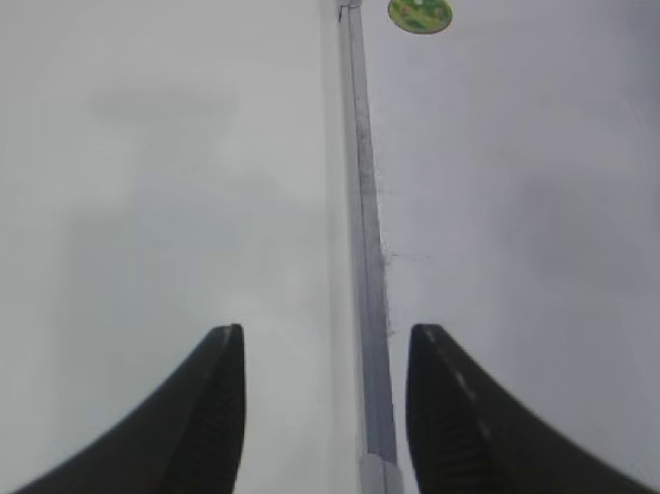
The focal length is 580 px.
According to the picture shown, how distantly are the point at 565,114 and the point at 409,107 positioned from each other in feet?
0.394

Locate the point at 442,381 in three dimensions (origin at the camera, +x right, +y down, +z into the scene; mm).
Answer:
(18, 21, 95)

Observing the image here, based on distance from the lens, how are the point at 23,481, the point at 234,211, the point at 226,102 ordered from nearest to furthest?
the point at 23,481 → the point at 234,211 → the point at 226,102

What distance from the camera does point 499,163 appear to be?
1.394 ft

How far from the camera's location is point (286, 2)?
489 millimetres

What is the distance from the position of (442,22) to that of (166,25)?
22.9cm

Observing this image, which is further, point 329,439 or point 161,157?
point 161,157

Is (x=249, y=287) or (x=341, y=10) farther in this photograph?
(x=341, y=10)

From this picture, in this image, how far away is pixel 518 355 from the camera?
360mm

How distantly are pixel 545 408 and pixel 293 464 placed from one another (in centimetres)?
14.6

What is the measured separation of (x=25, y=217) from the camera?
37.8 centimetres

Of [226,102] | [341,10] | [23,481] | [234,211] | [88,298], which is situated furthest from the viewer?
[341,10]

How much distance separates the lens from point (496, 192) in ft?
1.355

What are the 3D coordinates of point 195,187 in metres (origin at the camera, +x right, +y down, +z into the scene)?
(-0.092, -0.041, 0.398)

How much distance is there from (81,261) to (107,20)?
0.217m

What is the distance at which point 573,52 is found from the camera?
1.582 ft

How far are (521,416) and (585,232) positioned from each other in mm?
351

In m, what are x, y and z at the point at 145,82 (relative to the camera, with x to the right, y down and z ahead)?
(-0.140, -0.125, 0.438)

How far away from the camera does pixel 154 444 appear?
0.253 feet

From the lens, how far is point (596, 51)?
48.5 centimetres

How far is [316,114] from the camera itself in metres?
0.435

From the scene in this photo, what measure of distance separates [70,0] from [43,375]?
313 mm

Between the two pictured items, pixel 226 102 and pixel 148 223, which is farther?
pixel 226 102
